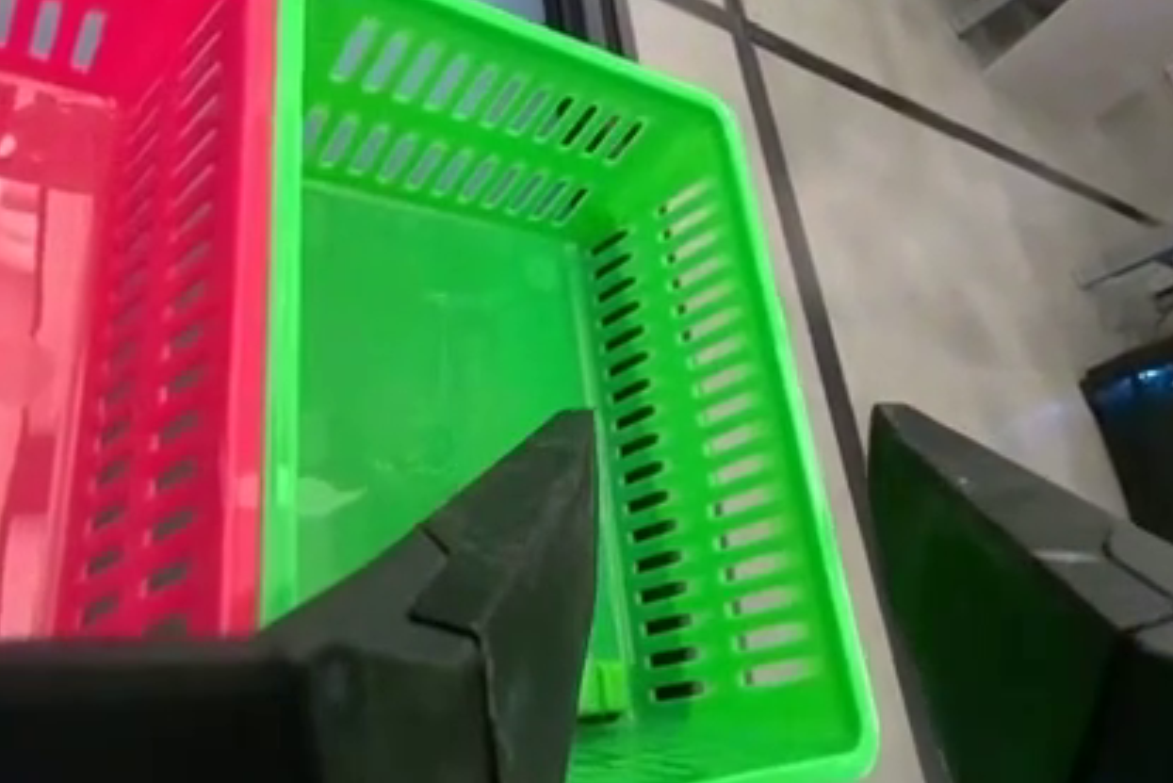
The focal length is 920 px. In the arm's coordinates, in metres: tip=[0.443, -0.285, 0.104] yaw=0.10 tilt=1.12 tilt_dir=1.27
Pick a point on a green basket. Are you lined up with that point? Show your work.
Green basket: pixel (476, 337)
Spot straight below the gripper: (356, 644)
Offset right in the picture ≈ 0.016 m
Offset up in the picture ≈ 0.075 m
Picture right, in the arm's axes = (cos(yaw), sin(yaw)) = (cos(0.10), sin(0.10)) = (0.995, 0.100)
Picture up, in the arm's axes = (-sin(yaw), cos(yaw)) = (-0.100, 0.995)
Move = offset right × picture right + offset up × picture up = 0.016 × (0.995, 0.100) + 0.075 × (-0.100, 0.995) = (0.008, 0.076) m
New position = tip + move = (0.443, -0.285) + (0.008, 0.076) = (0.451, -0.209) m
Distance to move = √(0.008² + 0.076²) = 0.076 m
Lined up (within 0.02 m)? 0.076 ≥ 0.02, so no
